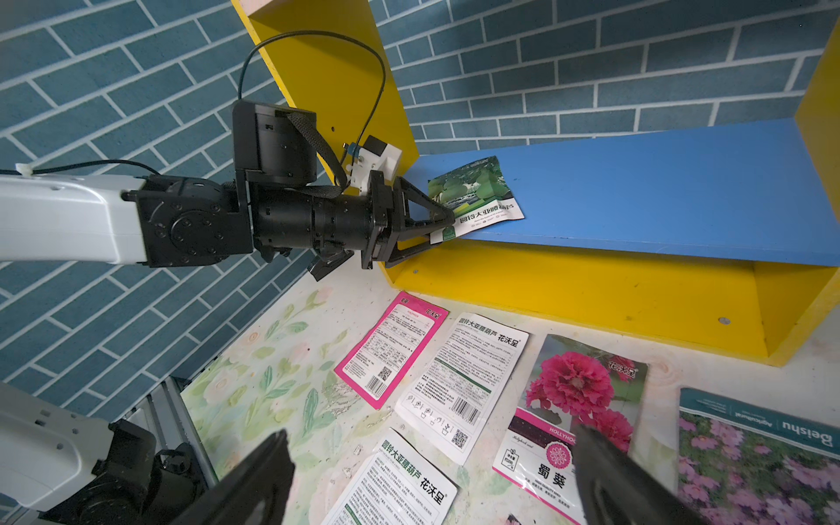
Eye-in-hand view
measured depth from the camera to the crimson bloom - 34.3 cm
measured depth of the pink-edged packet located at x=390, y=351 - 46.8 cm
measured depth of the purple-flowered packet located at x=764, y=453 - 25.9 cm
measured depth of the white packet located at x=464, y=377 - 39.9 cm
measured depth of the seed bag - 42.5 cm
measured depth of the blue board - 32.2 cm
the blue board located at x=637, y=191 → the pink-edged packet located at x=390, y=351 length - 37.8 cm
